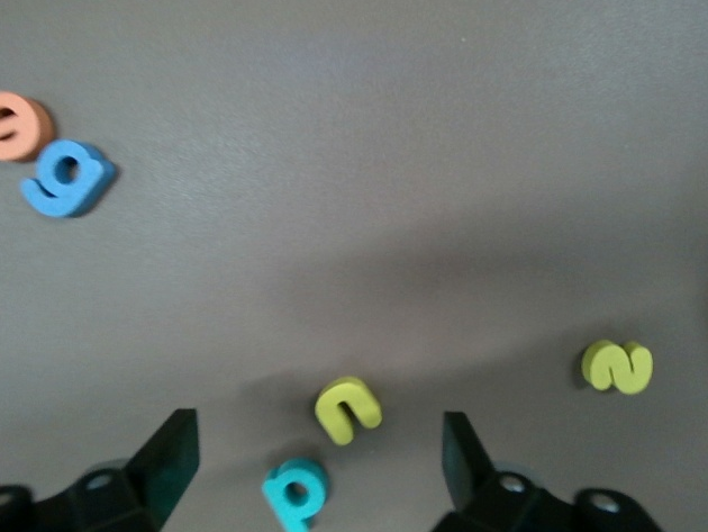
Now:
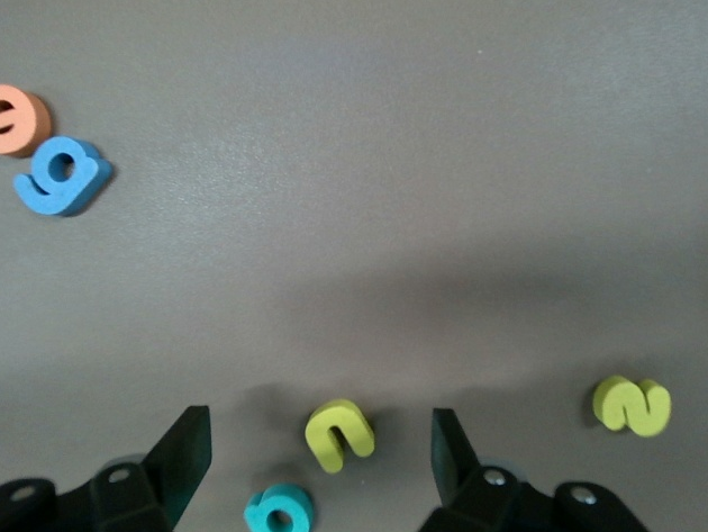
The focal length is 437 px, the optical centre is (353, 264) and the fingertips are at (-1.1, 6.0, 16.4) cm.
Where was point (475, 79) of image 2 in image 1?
[460, 66]
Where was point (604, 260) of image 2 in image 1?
[587, 233]
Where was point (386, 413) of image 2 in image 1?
[390, 387]
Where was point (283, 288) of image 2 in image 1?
[287, 275]
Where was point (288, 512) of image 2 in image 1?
[303, 483]
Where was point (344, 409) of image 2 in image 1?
[351, 385]
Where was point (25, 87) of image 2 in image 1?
[24, 93]
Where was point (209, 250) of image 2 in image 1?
[214, 242]
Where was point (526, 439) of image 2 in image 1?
[522, 403]
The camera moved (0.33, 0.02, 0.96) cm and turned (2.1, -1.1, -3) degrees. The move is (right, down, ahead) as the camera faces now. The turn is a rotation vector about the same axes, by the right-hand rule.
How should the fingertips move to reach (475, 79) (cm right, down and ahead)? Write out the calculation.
In image 1: (460, 66)
Lens distortion: small
Without the rotation = (460, 66) rotated by (-2.1, 1.1, 3) degrees = (477, 90)
Shift in y = 90 - 79 = 11 px
Pixels from centre = 90 - 264 = -174 px
Depth = (focal length * move down - pixels from centre * move ahead) / shift = (437 * 0.02 - (-174) * 0.96) / 11 = (8.74 - (-167.04)) / 11 = 175.78 / 11 = 16.0 cm
Right of the camera = (x - centre x) * depth / focal length = (475 - 353) * 16.0 / 437 = 4.5 cm
Down from the camera = (y - centre y) * depth / focal length = (79 - 264) * 16.0 / 437 = -6.8 cm
Offset = (right, down, depth) - fingertips = (4.5, -6.8, 16.0) - (-1.1, 6.0, 16.4) = (5.6, -12.8, -0.4) cm
Is that point where the fingertips would close? no
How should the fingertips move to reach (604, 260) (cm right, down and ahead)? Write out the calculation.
In image 1: (587, 233)
Lens distortion: small
Without the rotation = (587, 233) rotated by (-2.1, 1.1, 3) degrees = (598, 261)
Shift in x = 598 - 604 = -6 px, too small to triangulate
Depth by eye ~ 16.6 cm
Right of the camera = (x - centre x) * depth / focal length = (604 - 353) * 16.6 / 437 = 9.5 cm
Down from the camera = (y - centre y) * depth / focal length = (260 - 264) * 16.6 / 437 = -0.2 cm
Offset = (right, down, depth) - fingertips = (9.5, -0.2, 16.6) - (-1.1, 6.0, 16.4) = (10.6, -6.2, 0.2) cm
Is that point where the fingertips would close? no
